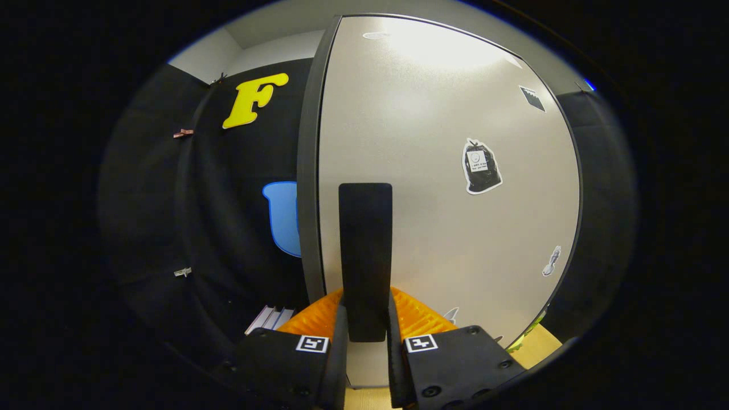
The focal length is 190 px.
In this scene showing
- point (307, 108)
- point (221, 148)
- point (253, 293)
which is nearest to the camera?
point (307, 108)

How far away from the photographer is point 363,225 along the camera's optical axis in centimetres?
9.9

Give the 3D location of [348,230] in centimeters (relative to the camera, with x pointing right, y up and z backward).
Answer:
(-1.1, -1.1, -10.0)

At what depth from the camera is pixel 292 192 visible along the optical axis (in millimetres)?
574

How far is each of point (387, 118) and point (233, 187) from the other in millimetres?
660

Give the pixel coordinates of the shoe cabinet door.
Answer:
[444,188]

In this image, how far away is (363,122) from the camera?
130 mm

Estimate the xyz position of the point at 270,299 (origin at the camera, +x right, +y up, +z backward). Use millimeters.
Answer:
(-406, -412, -617)

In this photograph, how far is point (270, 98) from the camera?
1.742ft

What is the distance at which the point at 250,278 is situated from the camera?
59.2 centimetres

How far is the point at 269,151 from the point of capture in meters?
0.556

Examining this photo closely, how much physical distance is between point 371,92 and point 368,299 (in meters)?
0.179

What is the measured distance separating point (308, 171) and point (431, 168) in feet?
0.312

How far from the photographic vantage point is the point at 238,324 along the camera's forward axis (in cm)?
58.1

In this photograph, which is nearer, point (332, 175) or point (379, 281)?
point (379, 281)

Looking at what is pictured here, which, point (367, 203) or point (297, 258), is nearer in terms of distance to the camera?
point (367, 203)

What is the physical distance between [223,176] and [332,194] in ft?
2.199

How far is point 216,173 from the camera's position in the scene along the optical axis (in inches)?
20.67

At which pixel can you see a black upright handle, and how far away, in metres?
(365, 239), 0.100 metres
